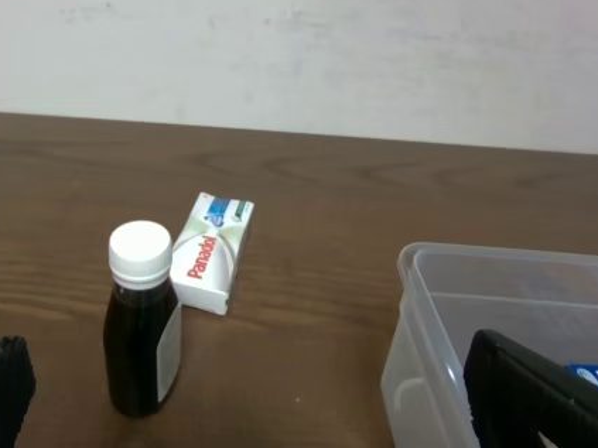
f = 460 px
Input: sideways offset the white cap at (x=139, y=240) vs gripper
Output: Left 4.6 centimetres.
Input: Sideways move to line up with the bottle at (x=142, y=327), please.
Output: Left 4.6 centimetres.
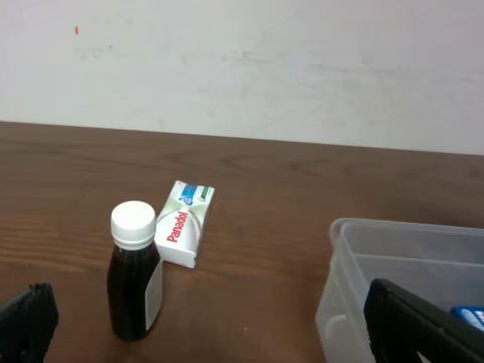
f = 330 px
Input: sideways offset the container at (x=455, y=263) vs gripper
Output: Right 20.7 centimetres.
Input: Sideways move to line up with the white cap at (x=132, y=215), please.
Output: Left 4.6 centimetres.
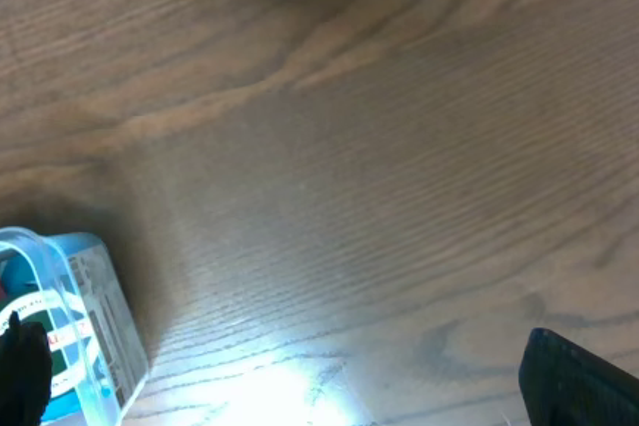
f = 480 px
Input: sideways offset the container at (x=65, y=259) vs gripper
Output: Left 11.8 centimetres.
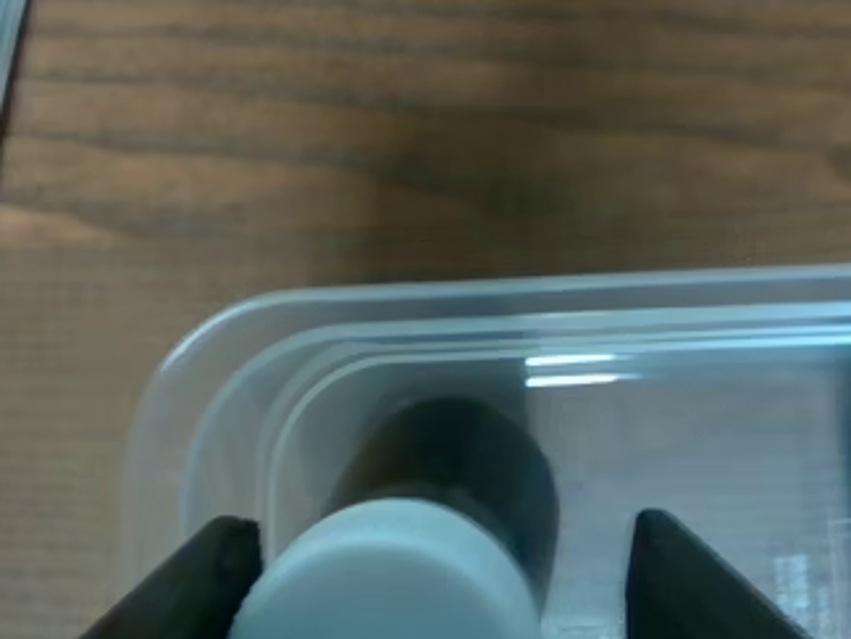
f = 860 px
Input: sideways offset the container at (x=697, y=382) vs gripper
Output: Right 6.2 centimetres.
